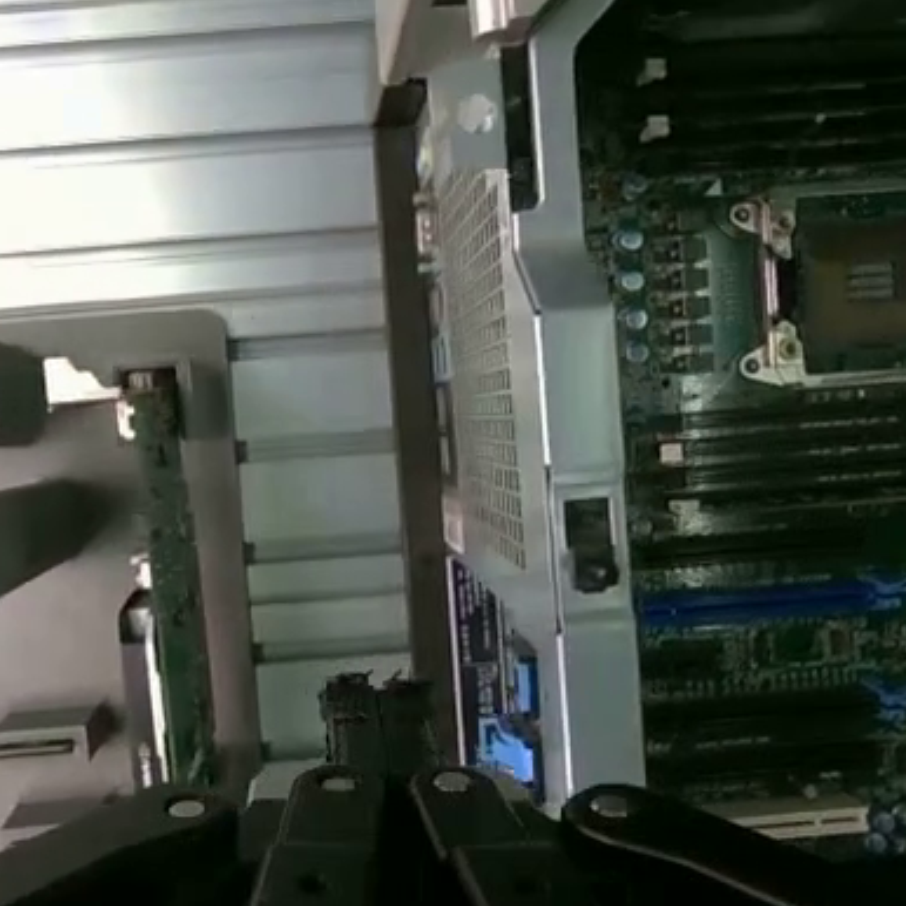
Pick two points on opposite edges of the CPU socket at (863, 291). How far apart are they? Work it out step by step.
True size ≈ 7.3 cm
Edges: (856, 187), (870, 384)
Apparent size = √((870 - 856)² + (384 - 187)²) = 197 px
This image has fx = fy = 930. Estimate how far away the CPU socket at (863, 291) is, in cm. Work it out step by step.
Distance = focal length × true size / apparent size = 930 × 7.3 / 197 = 34.5 cm
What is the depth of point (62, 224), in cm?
35.7
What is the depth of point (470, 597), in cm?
34.6
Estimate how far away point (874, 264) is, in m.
0.341
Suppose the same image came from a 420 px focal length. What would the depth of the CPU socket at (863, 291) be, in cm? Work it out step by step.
Distance = focal length × true size / apparent size = 420 × 7.3 / 197 = 15.6 cm
